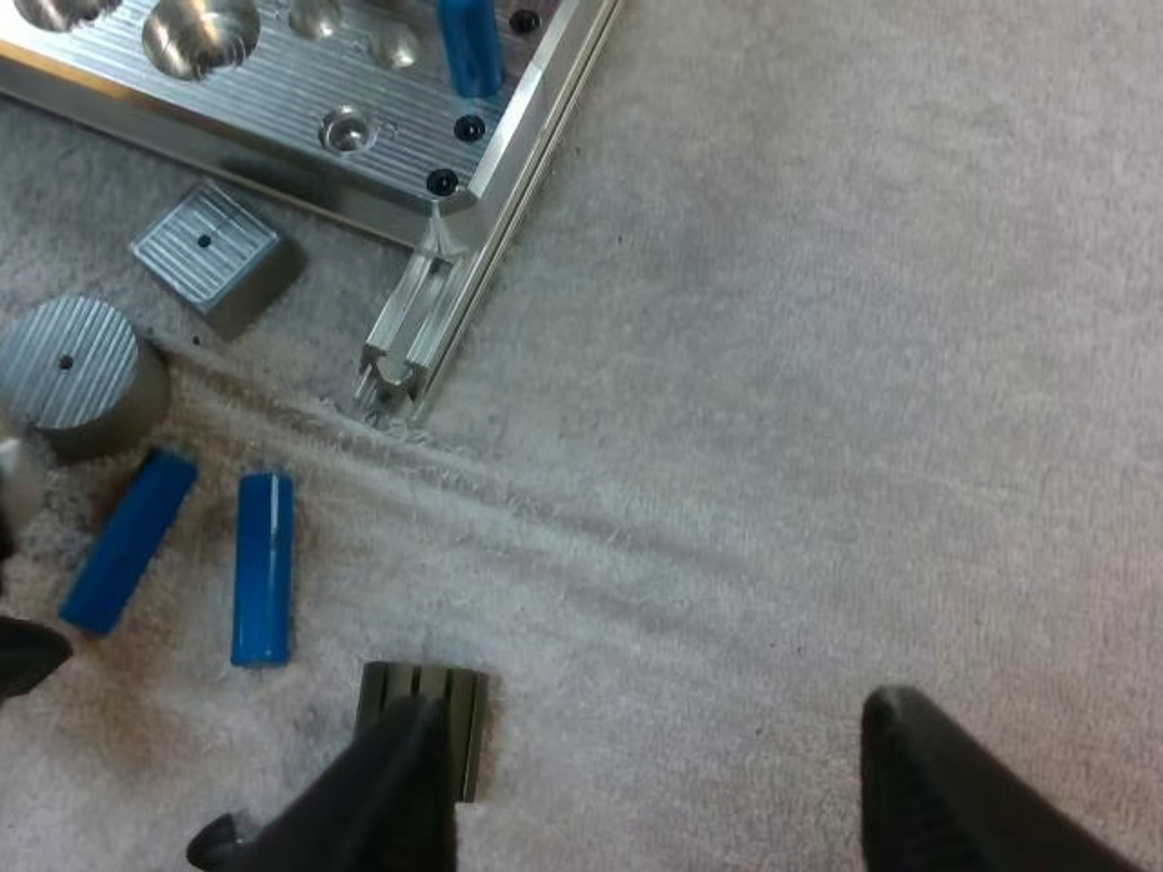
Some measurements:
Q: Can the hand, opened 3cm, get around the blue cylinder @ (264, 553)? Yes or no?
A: yes
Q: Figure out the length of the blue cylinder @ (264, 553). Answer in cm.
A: ~6.5cm
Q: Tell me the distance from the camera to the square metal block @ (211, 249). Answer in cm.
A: ~39.2cm
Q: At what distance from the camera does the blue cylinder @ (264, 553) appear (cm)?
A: ~37.4cm
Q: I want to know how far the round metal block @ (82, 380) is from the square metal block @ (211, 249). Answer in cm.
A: ~6.2cm
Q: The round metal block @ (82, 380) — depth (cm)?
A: ~37.8cm
